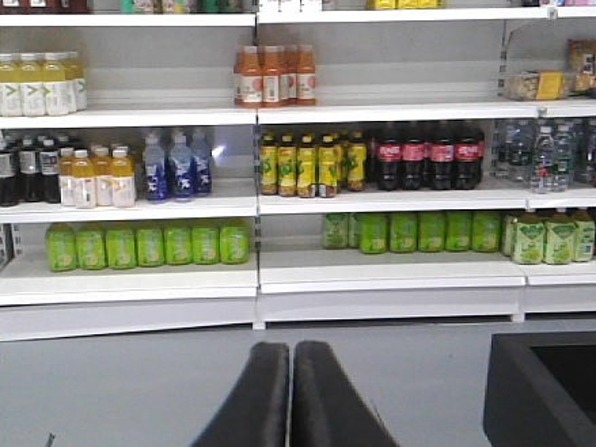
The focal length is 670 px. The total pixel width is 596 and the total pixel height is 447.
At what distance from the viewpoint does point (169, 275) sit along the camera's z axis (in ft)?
7.62

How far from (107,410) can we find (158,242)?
0.69 meters

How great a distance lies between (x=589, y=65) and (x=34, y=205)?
195.3cm

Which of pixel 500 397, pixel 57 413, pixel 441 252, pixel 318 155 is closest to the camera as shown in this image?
pixel 500 397

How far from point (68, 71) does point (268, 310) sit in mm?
997

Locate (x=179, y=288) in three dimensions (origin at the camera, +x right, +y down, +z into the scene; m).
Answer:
(-0.392, 0.216, 2.214)

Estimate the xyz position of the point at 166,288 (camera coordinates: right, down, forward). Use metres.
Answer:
(-0.437, 0.216, 2.215)

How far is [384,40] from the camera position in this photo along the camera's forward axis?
7.812 feet

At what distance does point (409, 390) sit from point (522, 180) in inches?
37.54

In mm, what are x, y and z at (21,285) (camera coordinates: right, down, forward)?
(-926, 209, 2243)

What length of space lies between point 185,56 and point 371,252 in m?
0.97

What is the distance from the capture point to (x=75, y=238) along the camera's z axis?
2326mm

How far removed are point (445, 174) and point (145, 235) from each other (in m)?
1.06

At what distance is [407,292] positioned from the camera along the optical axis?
89.74 inches

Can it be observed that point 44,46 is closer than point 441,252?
Yes

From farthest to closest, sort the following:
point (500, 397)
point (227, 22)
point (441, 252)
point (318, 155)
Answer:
point (441, 252) > point (318, 155) > point (227, 22) > point (500, 397)

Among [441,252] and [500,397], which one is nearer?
[500,397]

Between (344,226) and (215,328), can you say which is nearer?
(215,328)

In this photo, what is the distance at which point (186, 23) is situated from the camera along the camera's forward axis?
1.99 metres

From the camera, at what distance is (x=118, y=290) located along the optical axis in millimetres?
2207

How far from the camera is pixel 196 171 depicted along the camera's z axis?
2259 mm

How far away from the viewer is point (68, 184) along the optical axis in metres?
2.17

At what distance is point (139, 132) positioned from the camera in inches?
92.81
